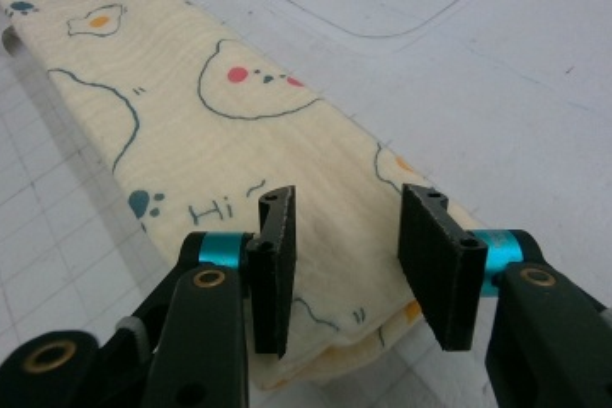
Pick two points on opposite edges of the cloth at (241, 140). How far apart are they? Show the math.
True span ≈ 7.1 cm
Opposite edges: (138, 216), (310, 91)
Span in the image = √((310 - 138)² + (216 - 91)²) = 213 px
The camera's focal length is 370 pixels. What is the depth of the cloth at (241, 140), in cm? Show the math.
Depth = focal length · true span / span in the image = 370 · 7.1 / 213 = 12.3 cm
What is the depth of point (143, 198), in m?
0.117
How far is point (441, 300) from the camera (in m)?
0.072
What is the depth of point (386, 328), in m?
0.091
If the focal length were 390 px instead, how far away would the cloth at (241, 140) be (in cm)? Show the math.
Depth = focal length · true span / span in the image = 390 · 7.1 / 213 = 13.0 cm
